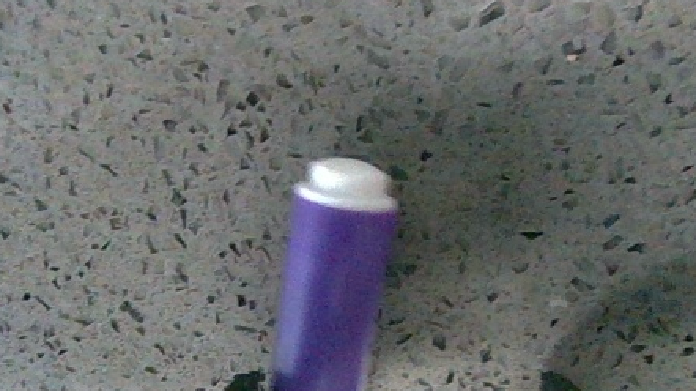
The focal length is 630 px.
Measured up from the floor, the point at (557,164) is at 0.0 cm.
